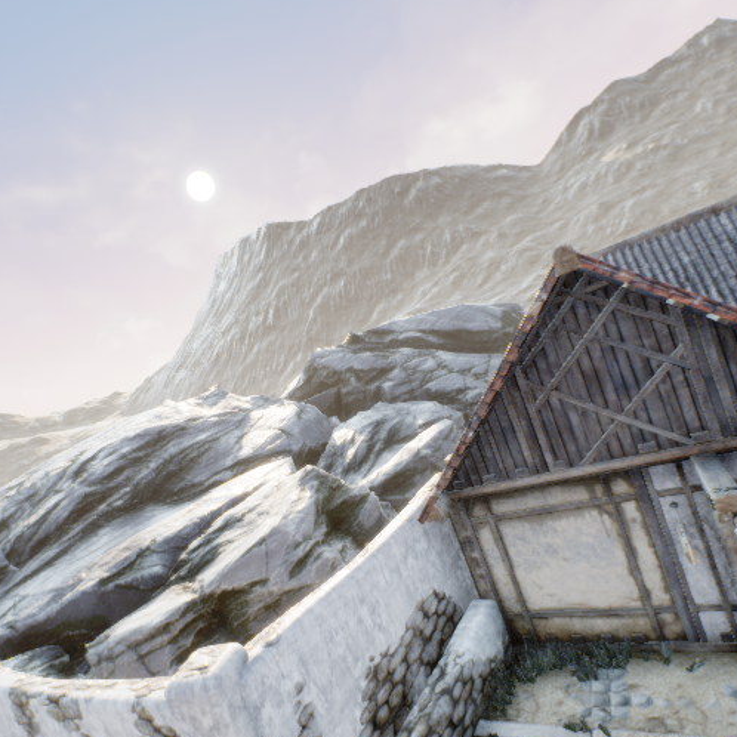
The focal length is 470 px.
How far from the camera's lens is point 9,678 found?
6573mm

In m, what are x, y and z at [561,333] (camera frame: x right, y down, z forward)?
(2.61, -0.43, 6.81)

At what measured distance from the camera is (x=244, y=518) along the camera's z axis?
1157cm

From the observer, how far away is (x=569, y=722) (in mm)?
6162

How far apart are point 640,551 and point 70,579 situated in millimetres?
13705

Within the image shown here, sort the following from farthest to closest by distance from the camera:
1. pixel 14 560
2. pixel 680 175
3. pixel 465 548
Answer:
pixel 680 175
pixel 14 560
pixel 465 548

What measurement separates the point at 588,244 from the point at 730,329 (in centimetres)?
6901

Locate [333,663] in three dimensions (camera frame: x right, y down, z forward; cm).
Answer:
(-45, 373, 566)

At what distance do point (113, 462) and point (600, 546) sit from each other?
17528 mm

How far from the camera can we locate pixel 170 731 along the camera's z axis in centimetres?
460

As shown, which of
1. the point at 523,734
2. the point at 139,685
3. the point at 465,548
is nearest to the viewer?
the point at 139,685

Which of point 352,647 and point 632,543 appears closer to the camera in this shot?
point 352,647

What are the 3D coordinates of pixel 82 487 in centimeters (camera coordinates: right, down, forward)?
(-1089, 456, 1675)

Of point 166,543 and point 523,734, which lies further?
point 166,543

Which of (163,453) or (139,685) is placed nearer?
(139,685)

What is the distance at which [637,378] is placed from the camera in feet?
21.5

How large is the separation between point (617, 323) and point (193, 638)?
9.26 meters

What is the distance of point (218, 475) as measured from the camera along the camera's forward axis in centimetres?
1739

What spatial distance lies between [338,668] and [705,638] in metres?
5.30

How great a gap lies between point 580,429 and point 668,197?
74.7 meters

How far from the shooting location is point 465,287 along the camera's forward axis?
7622cm

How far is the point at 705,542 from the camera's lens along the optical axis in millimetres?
6742

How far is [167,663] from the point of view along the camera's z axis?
27.4 ft
